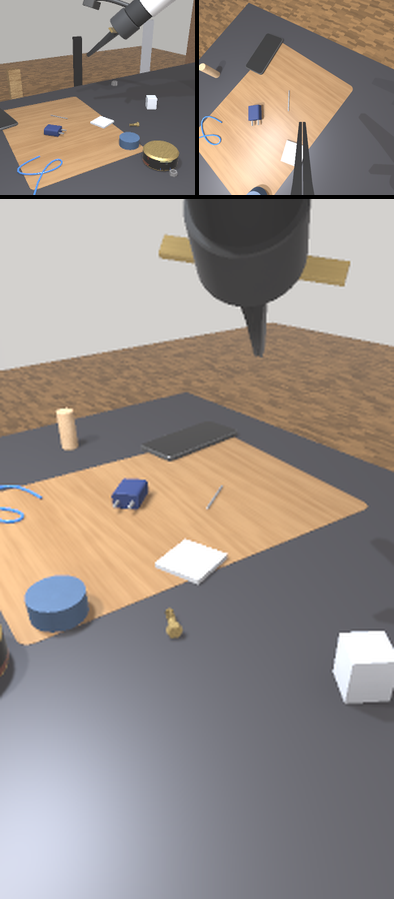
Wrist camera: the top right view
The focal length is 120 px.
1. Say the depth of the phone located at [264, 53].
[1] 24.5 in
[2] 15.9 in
[2]
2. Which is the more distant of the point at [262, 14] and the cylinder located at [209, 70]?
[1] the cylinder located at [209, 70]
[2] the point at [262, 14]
[2]
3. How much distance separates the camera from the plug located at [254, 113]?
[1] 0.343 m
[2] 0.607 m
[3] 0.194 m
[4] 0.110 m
[1]
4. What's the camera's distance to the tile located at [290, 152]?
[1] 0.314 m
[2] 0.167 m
[1]
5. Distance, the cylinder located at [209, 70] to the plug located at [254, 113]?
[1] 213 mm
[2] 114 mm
[1]
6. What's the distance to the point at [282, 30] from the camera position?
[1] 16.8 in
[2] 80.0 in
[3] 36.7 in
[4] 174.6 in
[1]
